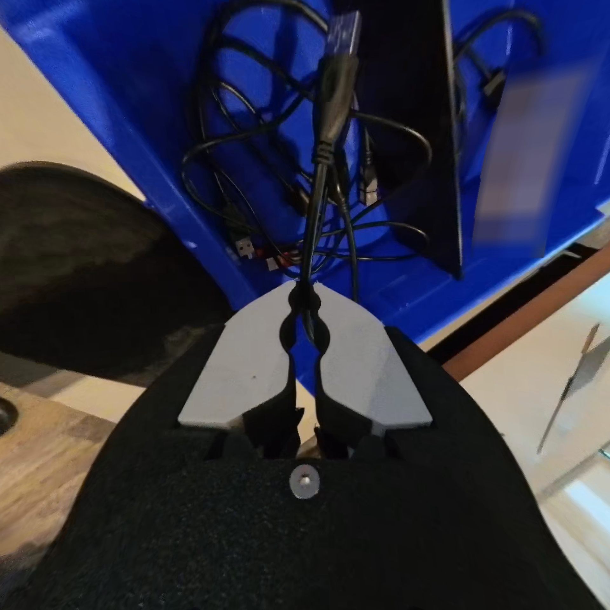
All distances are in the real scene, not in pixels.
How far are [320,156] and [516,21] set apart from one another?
0.706 ft

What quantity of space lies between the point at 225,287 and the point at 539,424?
3.227ft

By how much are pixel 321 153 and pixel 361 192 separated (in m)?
0.106

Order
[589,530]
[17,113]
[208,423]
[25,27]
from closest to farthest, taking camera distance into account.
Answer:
[208,423] < [25,27] < [17,113] < [589,530]

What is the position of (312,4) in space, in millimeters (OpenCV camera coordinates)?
(4, -168, 143)

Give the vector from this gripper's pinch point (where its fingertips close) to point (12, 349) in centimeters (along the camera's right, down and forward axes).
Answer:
(-18.2, 3.8, 1.6)

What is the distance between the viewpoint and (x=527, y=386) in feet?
1.599

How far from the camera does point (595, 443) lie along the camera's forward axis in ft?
8.441

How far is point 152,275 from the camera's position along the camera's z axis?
0.169m

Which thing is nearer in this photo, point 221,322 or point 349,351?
point 349,351

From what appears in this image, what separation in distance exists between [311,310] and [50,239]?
14.9 centimetres

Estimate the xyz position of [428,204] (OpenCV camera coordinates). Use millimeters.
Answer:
(83, -67, 171)

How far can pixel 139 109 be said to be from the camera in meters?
0.139

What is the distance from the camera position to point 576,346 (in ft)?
1.539

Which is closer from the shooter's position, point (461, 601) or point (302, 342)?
point (461, 601)

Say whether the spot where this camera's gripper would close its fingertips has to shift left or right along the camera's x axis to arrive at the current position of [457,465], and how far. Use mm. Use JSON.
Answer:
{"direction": "right", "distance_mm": 33}

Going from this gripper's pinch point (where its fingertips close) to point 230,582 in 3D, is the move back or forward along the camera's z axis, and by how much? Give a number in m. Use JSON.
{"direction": "back", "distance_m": 0.105}

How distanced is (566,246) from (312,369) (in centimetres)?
20.2

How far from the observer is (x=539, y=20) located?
175 millimetres

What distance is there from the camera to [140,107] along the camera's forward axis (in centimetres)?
13.8

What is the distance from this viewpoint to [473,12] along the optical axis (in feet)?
0.574

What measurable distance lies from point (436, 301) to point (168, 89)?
21.1cm

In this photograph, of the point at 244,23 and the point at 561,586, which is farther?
the point at 244,23

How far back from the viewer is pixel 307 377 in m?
0.185

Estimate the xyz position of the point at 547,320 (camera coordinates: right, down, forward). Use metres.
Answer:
(0.333, 0.021, 0.351)

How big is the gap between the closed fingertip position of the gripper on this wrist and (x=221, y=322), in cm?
9.5

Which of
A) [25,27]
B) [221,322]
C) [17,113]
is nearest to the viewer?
[25,27]
